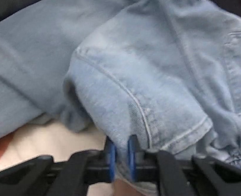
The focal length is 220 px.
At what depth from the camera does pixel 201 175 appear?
0.081 meters

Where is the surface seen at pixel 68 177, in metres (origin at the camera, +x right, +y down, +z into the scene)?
(-0.019, 0.030, 0.077)

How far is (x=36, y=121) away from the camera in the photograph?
0.251 metres

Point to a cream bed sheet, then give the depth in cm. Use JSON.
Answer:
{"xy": [24, 147], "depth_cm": 23.6}

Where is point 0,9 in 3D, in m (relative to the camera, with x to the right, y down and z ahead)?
(-0.181, -0.131, 0.271)

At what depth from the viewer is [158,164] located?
0.303 feet

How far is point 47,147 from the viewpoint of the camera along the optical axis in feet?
0.805

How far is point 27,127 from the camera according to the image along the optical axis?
249mm

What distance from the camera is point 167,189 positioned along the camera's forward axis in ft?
0.226

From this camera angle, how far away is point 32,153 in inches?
9.29

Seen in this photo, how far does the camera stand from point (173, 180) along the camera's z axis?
0.244 feet
